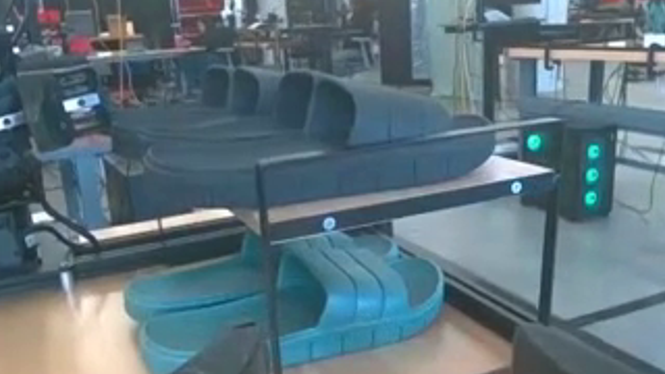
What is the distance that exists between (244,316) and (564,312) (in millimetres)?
2076

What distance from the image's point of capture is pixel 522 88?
3.527m

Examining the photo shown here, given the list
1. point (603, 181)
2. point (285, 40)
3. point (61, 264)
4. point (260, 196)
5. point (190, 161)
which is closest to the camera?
point (260, 196)

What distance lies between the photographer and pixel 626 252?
9.391 feet

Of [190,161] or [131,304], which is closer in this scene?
[190,161]

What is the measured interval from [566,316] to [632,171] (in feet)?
4.460

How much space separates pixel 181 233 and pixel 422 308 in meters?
0.358

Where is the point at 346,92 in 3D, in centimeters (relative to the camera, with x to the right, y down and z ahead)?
(0.9, -5.9, 43.3)

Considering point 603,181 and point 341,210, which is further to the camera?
point 603,181

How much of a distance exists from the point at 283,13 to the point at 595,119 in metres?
2.051

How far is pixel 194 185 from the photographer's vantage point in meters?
0.383

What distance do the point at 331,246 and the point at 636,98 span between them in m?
3.286

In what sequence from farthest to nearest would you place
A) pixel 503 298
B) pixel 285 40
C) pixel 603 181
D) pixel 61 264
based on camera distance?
pixel 285 40 > pixel 603 181 > pixel 61 264 > pixel 503 298

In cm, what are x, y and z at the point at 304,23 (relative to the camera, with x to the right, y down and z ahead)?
(-17.6, -102.5, 436.5)

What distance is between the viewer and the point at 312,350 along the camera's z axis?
0.511 metres

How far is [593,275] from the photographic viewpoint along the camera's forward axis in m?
2.675

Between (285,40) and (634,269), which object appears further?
(285,40)

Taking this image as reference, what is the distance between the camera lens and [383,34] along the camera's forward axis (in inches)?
169.65

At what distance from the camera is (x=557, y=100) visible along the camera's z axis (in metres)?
3.488

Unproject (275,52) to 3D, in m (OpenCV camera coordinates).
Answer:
(-0.361, -0.842, 4.358)

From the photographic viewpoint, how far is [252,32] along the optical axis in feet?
14.229

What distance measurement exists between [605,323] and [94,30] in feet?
10.783

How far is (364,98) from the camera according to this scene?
0.413 meters
